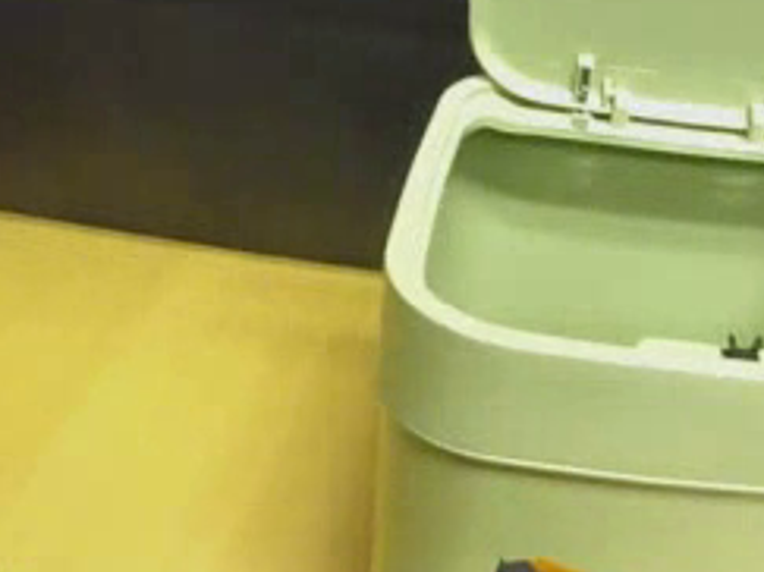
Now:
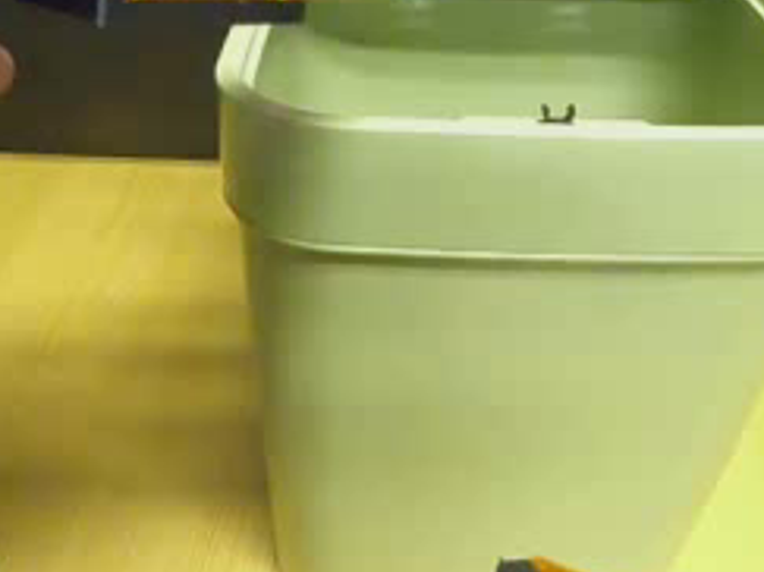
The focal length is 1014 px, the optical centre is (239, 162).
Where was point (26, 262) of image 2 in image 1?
[131, 359]
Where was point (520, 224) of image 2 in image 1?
[678, 456]
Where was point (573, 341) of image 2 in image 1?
[704, 563]
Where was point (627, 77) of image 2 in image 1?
out of view
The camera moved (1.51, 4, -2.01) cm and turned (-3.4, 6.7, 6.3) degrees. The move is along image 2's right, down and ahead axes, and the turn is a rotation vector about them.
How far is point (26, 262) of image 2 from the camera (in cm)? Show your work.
Same point in image 1: (131, 359)
Lens distortion: too large to triangulate
Depth by eye ≈ 67.8 cm
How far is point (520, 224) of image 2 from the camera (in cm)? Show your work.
Same point in image 1: (678, 456)
Lens distortion: too large to triangulate
Depth by eye ≈ 26.5 cm
